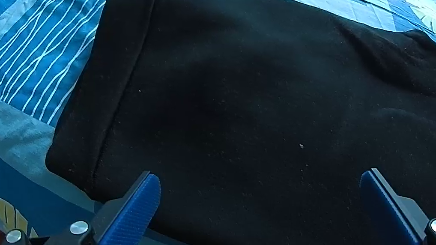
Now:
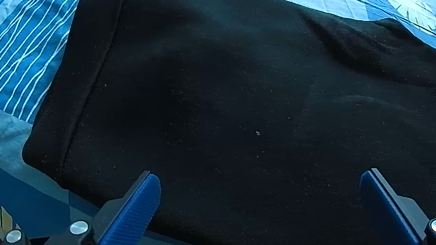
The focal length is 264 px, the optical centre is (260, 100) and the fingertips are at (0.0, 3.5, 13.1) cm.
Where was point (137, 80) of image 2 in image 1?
[173, 86]
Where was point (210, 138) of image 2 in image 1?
[251, 150]
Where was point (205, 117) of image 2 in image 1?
[243, 127]
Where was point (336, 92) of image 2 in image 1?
[373, 105]
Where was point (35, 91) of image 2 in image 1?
[58, 92]
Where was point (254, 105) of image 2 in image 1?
[295, 117]
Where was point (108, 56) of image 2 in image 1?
[139, 60]
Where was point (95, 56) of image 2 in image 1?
[125, 59]
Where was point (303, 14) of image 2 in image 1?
[338, 24]
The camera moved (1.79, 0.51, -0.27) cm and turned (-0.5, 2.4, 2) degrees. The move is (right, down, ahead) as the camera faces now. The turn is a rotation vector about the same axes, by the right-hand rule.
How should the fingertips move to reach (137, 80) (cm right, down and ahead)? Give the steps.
Same point in image 1: (173, 86)
Lens distortion: too large to triangulate
Estimated depth ≈ 15.0 cm
Right of the camera ≈ -7.6 cm
Down from the camera ≈ -1.2 cm
From the fingertips = (right, down, depth) - fingertips = (-7.6, -1.2, 15.0) - (0.0, 3.5, 13.1) = (-7.6, -4.7, 1.9) cm
Between the fingers? no
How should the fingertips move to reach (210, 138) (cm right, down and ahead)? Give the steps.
Same point in image 1: (251, 150)
Lens distortion: small
With the camera's turn undone = (251, 150) rotated by (0.5, -2.4, -2) degrees = (242, 148)
Parallax in x = 242 - 210 = 32 px
Pixels from centre = 242 - 260 = -18 px
Depth = (focal length · move right - pixels from centre · move ahead) / parallax = (264 · 1.79 - (-18) · (-0.27)) / 32 = (472.56 - 4.86) / 32 = 467.7 / 32 = 14.6 cm
Right of the camera = (x - centre x) · depth / focal length = (210 - 260) · 14.6 / 264 = -2.8 cm
Down from the camera = (y - centre y) · depth / focal length = (138 - 100) · 14.6 / 264 = 2.1 cm
From the fingertips = (right, down, depth) - fingertips = (-2.8, 2.1, 14.6) - (0.0, 3.5, 13.1) = (-2.8, -1.4, 1.5) cm
Between the fingers? no
